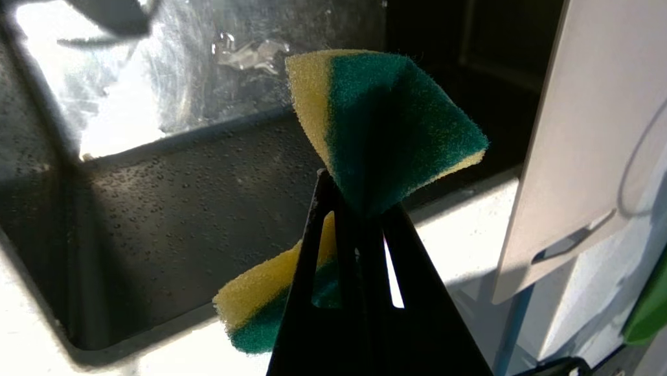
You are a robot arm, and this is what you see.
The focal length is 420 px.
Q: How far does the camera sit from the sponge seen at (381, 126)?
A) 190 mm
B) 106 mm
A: B
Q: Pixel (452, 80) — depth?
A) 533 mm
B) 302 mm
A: A
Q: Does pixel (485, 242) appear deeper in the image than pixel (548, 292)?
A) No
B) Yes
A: A
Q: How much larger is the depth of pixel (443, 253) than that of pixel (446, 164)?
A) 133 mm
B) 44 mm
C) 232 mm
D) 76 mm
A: C
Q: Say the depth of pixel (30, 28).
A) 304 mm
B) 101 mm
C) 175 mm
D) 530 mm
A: A
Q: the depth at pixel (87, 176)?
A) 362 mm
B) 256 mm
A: A
